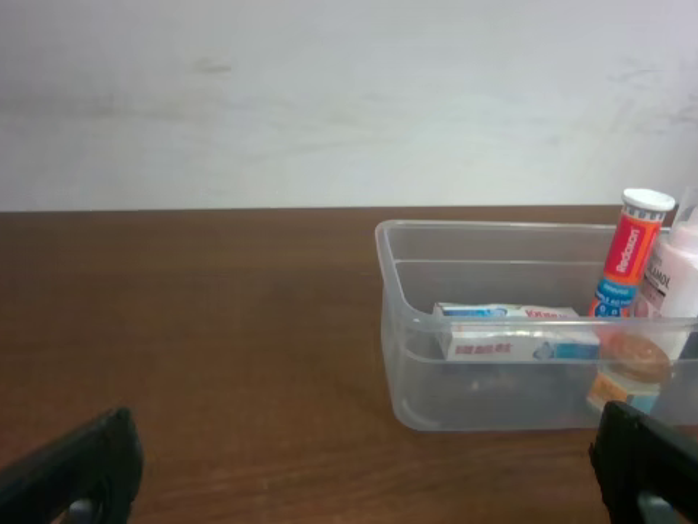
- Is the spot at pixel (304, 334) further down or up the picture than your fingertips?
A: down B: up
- B: up
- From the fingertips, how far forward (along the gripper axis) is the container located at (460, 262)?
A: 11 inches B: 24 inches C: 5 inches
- A: 11 inches
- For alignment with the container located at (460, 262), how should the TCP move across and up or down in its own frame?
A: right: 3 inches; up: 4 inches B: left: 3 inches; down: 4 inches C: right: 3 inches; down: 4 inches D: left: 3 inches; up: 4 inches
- C: right: 3 inches; down: 4 inches
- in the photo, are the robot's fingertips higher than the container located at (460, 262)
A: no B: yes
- A: no
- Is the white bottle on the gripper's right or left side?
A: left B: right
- B: right
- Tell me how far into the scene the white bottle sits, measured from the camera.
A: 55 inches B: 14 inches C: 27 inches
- B: 14 inches
